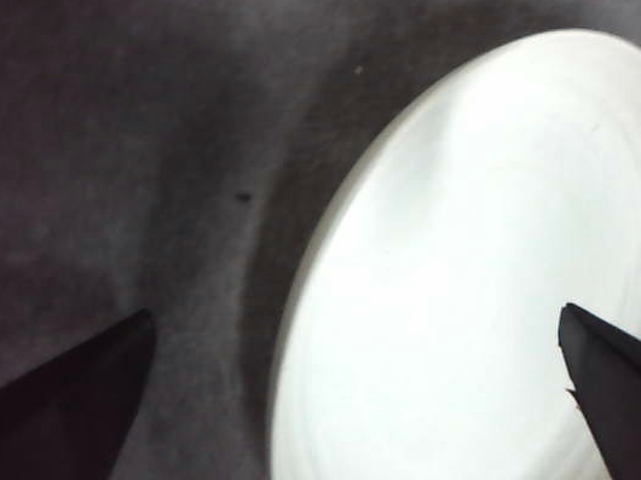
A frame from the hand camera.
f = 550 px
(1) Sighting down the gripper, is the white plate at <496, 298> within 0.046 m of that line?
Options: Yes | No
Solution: No
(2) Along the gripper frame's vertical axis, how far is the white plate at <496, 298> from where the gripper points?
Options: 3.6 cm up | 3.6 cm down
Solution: 3.6 cm down
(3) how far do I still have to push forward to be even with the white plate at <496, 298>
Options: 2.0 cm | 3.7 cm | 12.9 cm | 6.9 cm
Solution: 6.9 cm
